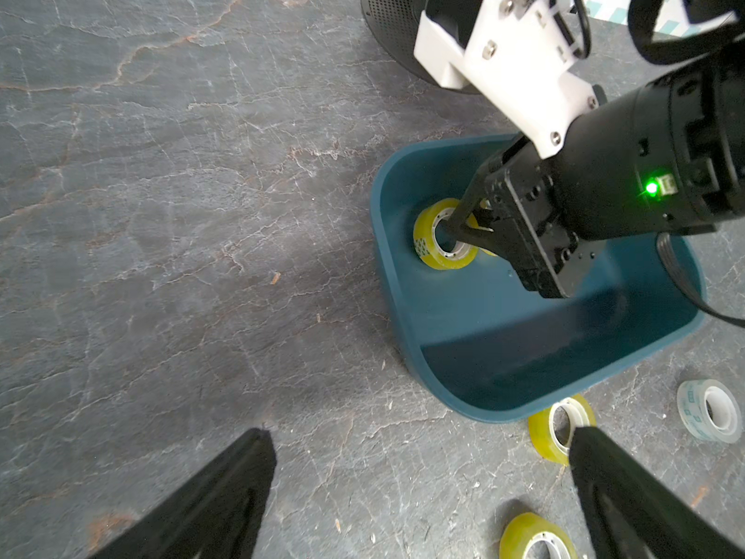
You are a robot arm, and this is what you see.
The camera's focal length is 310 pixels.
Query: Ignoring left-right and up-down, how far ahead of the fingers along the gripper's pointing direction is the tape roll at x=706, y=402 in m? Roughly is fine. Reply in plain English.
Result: About 0.14 m, forward only.
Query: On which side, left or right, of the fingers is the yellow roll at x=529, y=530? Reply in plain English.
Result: The answer is right.
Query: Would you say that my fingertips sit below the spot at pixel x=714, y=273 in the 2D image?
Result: Yes.
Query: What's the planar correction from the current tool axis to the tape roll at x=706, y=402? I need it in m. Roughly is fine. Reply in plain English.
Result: Move the gripper 0.26 m right and 0.14 m down.
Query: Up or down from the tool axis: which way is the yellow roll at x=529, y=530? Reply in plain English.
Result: Go down.
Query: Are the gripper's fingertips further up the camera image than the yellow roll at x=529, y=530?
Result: Yes.
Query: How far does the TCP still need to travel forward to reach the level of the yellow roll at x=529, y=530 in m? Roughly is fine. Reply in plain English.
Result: About 0.04 m, forward only.
